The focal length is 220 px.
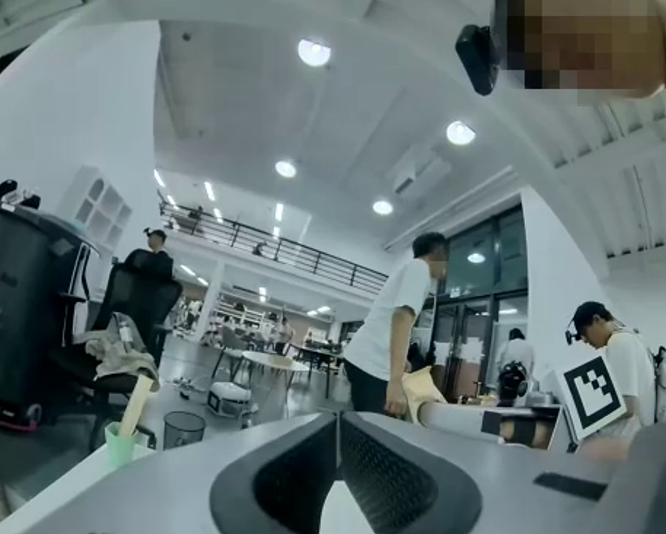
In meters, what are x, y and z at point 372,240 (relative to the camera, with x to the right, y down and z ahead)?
(1.465, -1.028, 8.210)

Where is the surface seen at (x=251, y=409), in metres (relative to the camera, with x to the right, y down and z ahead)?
(-0.905, 1.509, 1.996)

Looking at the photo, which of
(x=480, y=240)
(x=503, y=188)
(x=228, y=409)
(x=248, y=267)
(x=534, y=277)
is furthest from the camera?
(x=248, y=267)

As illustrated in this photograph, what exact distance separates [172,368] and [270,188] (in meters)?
6.20

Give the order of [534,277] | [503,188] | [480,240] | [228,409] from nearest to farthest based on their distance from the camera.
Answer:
[228,409]
[534,277]
[503,188]
[480,240]

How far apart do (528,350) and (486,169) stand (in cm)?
441.0

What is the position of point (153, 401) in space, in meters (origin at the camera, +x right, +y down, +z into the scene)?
(-1.645, 1.146, 1.435)

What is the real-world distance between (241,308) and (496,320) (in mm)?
7042

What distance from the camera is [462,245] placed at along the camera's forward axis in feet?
18.86

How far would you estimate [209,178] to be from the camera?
23.613ft

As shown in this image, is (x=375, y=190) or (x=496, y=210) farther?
(x=375, y=190)

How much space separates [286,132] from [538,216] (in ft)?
20.18

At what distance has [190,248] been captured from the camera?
627.6cm

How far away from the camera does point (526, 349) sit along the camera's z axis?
91.50 inches

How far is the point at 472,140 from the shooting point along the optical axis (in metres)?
4.26

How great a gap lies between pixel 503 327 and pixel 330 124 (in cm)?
616.8

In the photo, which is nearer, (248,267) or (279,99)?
(279,99)

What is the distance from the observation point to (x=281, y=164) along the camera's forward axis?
604.2cm

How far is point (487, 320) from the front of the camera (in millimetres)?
4126

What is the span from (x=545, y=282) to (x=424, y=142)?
4058mm

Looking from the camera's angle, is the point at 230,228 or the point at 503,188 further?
the point at 230,228

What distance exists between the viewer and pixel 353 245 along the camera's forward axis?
7974 mm

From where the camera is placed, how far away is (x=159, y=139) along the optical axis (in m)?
5.84
